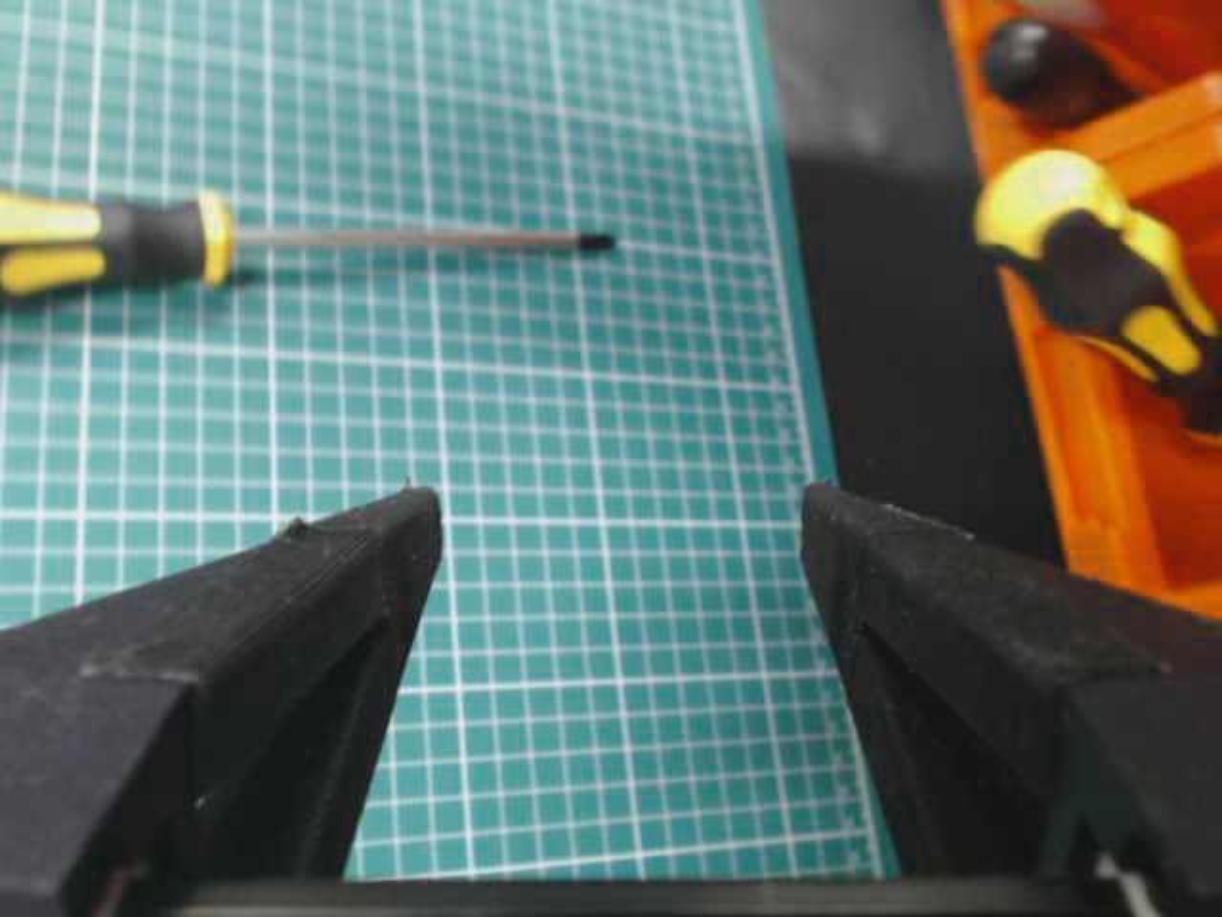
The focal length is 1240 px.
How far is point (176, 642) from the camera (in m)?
0.088
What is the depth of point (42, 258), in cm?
32.2
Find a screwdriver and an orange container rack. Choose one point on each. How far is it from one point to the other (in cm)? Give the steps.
Screwdriver: at (1104, 272), depth ≈ 24.0 cm
Orange container rack: at (1135, 486), depth ≈ 25.9 cm
Difference in the image plane ≈ 4.4 cm
Depth difference = 25.9 - 24.0 = 1.9 cm
Distance = √(difference in the image plane² + depth difference²) = √(4.4² + 1.9²) = 4.8 cm
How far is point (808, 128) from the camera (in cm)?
46.5
